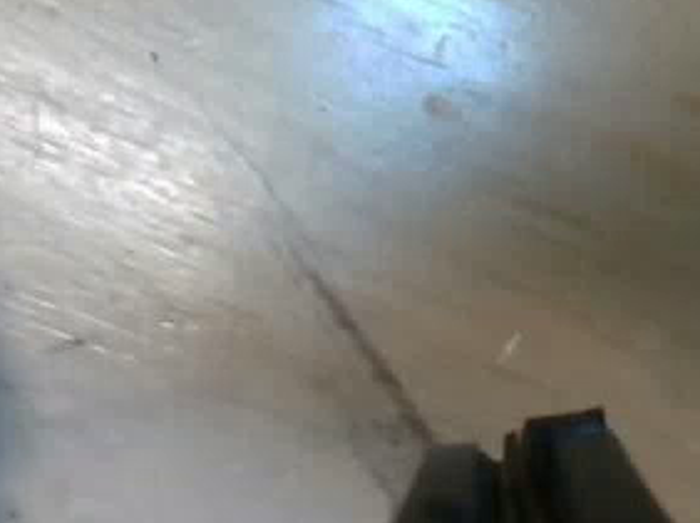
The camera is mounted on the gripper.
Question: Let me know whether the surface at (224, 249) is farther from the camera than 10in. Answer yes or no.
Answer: No.

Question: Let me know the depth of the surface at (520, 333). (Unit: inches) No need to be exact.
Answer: ~7in.

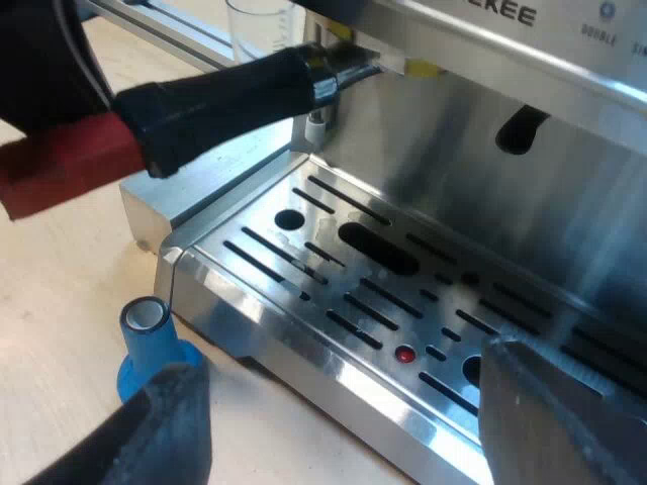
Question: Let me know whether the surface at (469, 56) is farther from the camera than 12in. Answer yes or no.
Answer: No.

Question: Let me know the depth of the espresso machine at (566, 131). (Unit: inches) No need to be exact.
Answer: ~12in.

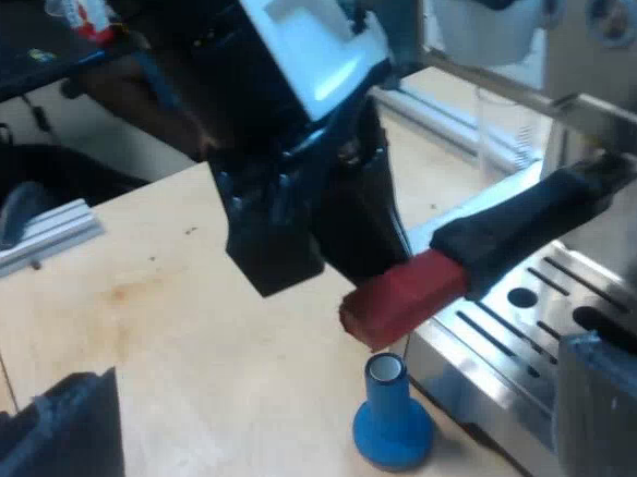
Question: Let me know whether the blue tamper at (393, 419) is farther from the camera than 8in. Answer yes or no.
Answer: Yes.

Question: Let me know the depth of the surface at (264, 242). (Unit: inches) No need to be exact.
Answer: ~7in.

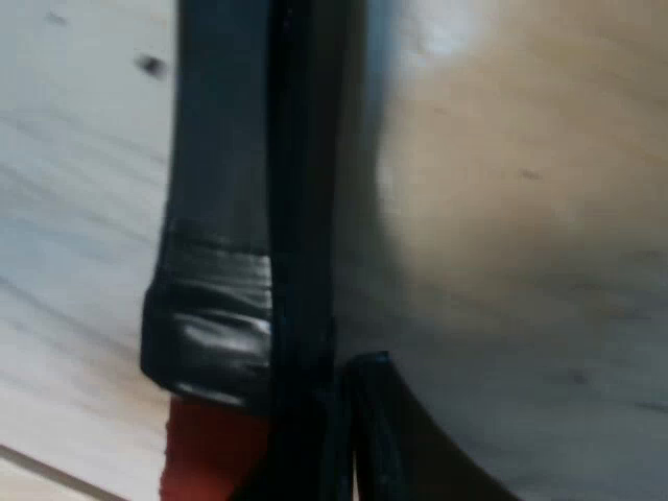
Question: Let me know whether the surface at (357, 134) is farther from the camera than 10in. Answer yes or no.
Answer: No.

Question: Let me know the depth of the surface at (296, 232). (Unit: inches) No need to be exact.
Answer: ~4in.

